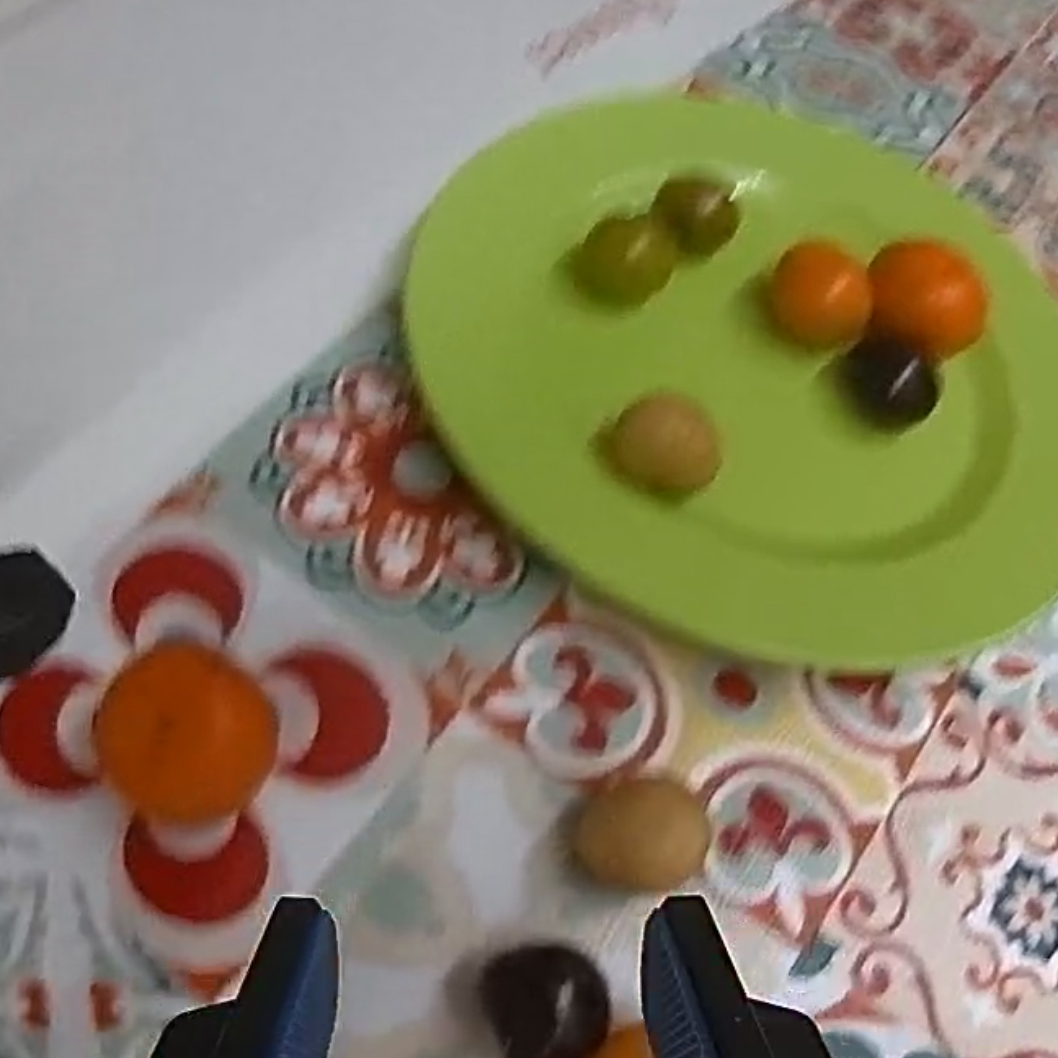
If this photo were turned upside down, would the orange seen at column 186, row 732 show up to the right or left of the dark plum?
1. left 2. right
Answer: 2
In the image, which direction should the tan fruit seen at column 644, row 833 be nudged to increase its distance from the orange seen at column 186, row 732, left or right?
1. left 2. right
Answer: 2
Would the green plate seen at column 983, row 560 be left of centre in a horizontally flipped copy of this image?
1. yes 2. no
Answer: 1
